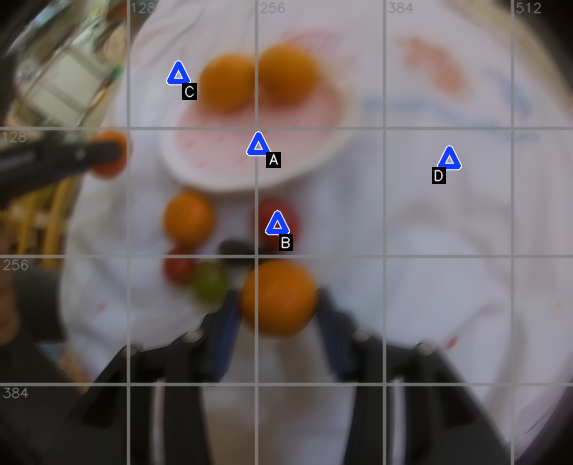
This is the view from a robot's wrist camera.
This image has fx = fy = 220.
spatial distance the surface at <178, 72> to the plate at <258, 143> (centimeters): 20
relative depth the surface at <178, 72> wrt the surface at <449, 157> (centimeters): 8
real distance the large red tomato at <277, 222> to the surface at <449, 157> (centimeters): 17
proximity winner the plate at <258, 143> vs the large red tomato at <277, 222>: large red tomato
